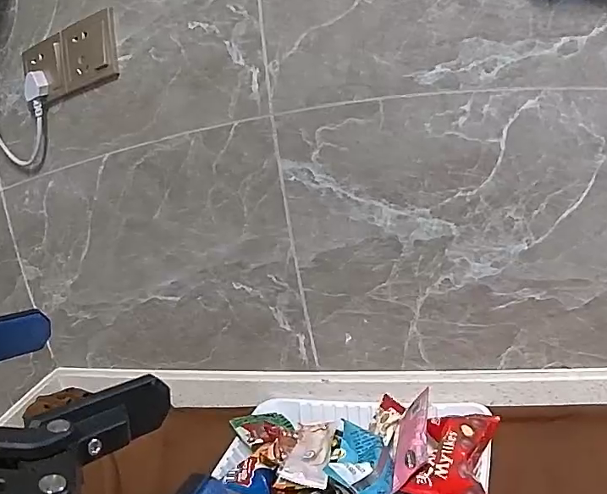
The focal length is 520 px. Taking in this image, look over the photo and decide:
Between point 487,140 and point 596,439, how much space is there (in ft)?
1.108

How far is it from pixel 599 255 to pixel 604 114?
14.6 cm

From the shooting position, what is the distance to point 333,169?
1.766ft

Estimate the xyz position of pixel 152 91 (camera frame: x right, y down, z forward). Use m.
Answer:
(-0.185, -0.185, 0.581)

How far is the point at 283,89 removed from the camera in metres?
0.528

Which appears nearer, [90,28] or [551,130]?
[551,130]

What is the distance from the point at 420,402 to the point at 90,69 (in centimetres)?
56.5

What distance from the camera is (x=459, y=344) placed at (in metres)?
0.551

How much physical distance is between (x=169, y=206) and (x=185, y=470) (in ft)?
1.030

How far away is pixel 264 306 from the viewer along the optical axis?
2.039ft

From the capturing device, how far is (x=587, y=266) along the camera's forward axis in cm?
47.1

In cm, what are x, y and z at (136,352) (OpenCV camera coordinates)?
(-25.0, 14.3, 72.5)

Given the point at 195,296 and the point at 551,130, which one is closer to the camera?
the point at 551,130

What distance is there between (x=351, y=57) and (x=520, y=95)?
16.8 cm

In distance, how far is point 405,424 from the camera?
1.598 ft

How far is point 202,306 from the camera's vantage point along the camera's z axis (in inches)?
25.77

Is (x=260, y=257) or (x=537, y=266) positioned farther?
(x=260, y=257)

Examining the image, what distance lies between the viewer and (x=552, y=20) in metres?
0.412

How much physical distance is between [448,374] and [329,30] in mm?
397

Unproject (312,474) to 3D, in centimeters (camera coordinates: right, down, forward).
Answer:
(0.2, 21.9, 47.0)

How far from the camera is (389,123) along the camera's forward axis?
1.645 feet
